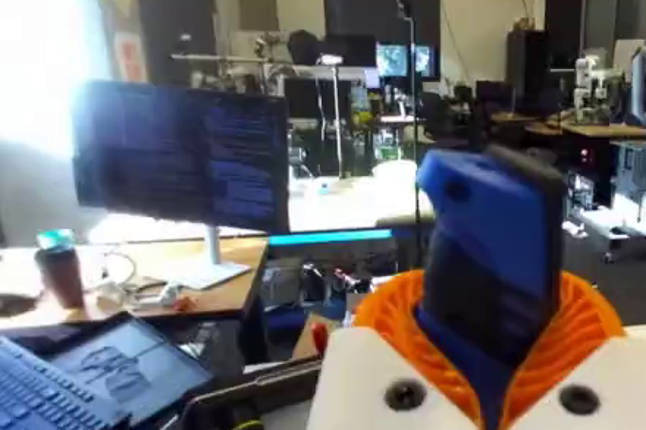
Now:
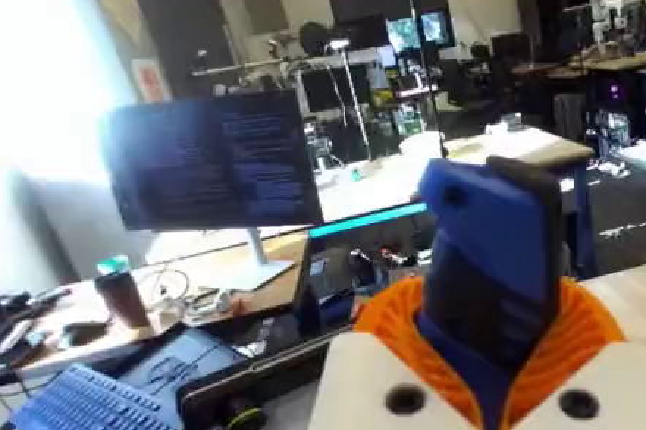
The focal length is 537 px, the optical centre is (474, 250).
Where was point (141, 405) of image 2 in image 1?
[73, 393]
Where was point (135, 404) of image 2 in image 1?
[66, 391]
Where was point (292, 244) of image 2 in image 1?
[250, 248]
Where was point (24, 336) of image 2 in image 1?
out of view
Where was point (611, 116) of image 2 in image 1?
[578, 178]
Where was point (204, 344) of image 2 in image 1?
[149, 338]
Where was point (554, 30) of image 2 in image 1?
[537, 86]
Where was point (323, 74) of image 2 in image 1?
[308, 83]
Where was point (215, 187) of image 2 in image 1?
[184, 178]
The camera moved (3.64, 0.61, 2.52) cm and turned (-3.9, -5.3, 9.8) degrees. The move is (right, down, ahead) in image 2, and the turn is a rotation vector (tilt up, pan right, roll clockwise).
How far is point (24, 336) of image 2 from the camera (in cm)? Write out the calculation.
Match in image 1: out of view, so can't triangulate
Estimated depth ~ 144.4 cm
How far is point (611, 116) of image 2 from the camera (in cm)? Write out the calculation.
Match in image 1: (578, 178)
Lens distortion: small
Without the rotation = (578, 178) rotated by (3.9, 5.3, -9.8) degrees = (615, 117)
Disparity in x = 615 - 611 = 4 px, too small to triangulate
Estimated depth ~ 480.6 cm
